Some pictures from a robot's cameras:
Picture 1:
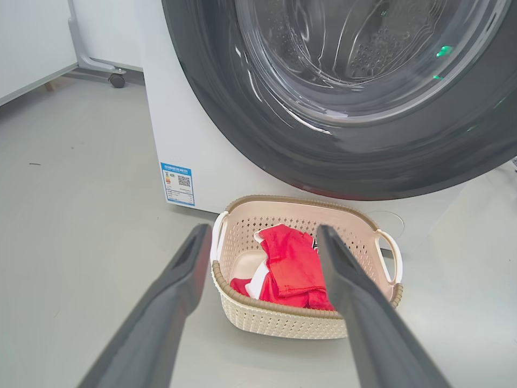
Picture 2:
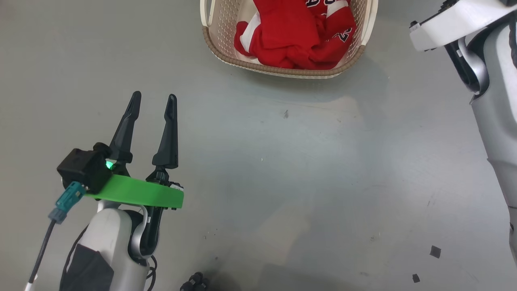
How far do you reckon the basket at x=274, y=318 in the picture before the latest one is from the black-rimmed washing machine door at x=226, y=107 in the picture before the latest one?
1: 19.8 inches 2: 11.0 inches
2
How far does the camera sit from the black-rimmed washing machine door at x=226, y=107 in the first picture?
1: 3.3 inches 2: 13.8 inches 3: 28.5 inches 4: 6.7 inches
2
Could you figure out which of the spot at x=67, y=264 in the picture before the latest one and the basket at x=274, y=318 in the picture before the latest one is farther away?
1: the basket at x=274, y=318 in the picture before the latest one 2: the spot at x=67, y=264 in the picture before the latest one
2
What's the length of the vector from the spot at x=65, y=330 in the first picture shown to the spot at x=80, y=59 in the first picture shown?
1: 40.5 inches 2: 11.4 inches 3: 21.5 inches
1
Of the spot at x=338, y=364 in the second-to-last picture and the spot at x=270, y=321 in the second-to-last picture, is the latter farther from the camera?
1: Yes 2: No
2
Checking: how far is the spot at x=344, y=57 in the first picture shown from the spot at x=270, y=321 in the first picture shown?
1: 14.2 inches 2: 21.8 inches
1
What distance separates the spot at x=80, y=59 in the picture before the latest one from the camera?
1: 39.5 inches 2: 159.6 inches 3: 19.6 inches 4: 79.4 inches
1
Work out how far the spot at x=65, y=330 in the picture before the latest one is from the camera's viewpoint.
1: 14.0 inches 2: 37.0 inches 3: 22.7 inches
1
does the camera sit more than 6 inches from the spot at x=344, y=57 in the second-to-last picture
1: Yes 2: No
1
